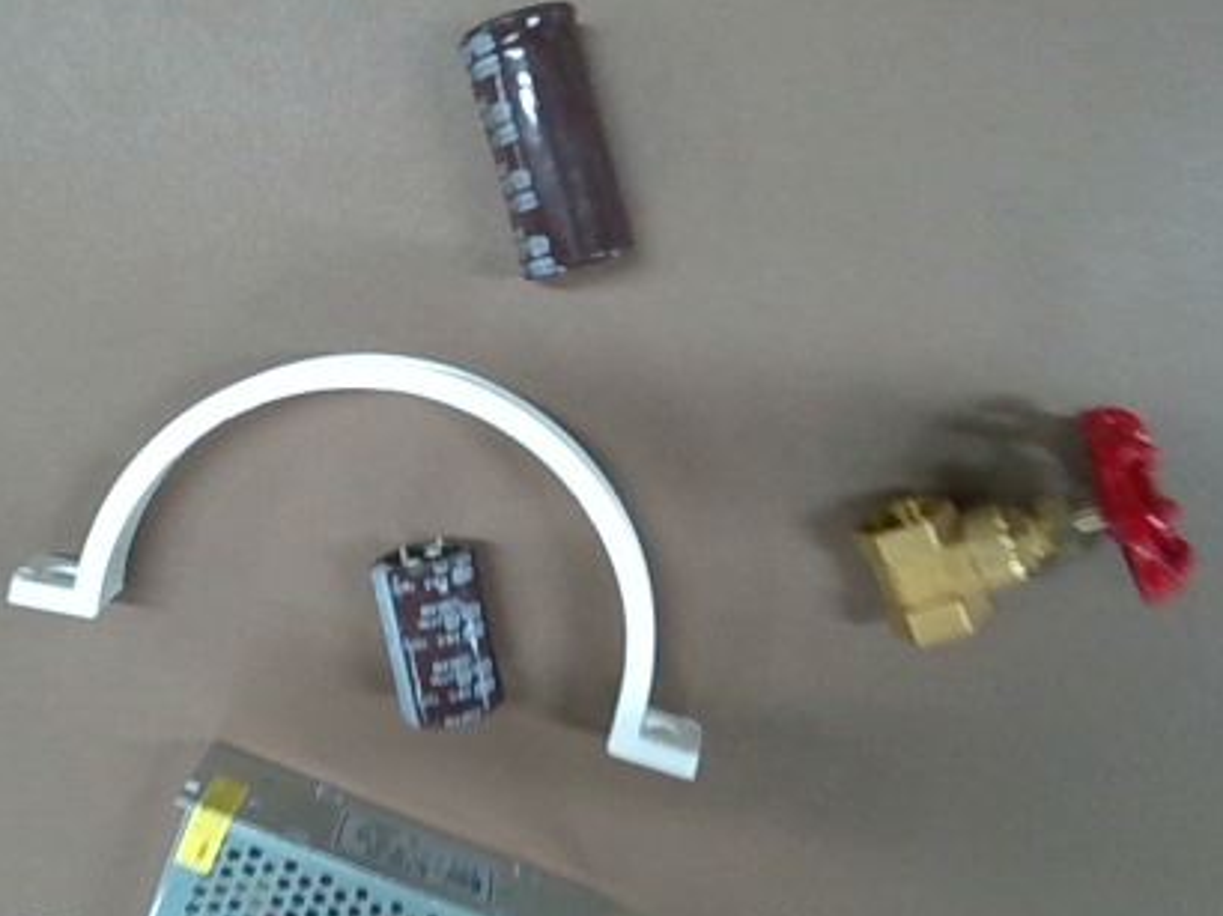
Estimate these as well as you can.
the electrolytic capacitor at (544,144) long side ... 6.2 cm
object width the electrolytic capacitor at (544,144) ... 2.9 cm
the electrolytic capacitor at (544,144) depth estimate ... 28.1 cm
